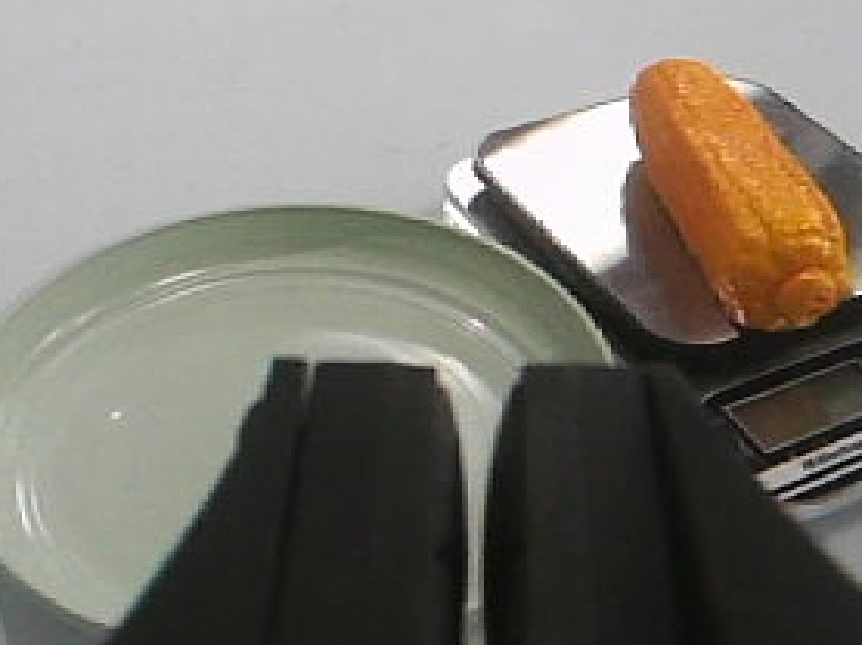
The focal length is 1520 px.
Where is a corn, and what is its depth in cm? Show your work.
Position in the image: (748, 212)
Opposite edges: (678, 225), (796, 156)
Size in pixels = sqrt((796 - 678)^2 + (225 - 156)^2) = 137 px
True size ≈ 4.4 cm
Distance = focal length * true size / size in pixels = 1520 * 4.4 / 137 = 48.8 cm
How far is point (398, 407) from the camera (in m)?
0.104
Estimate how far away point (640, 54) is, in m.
0.719
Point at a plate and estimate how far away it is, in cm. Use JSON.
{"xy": [100, 401], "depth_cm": 47.3}
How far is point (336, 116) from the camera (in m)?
0.655
